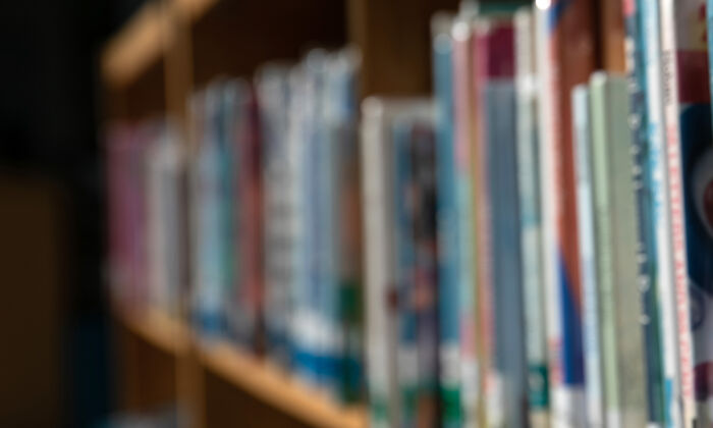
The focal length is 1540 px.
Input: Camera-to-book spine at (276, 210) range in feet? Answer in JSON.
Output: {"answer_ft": 4.8}
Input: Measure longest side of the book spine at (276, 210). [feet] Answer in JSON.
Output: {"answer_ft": 0.9}
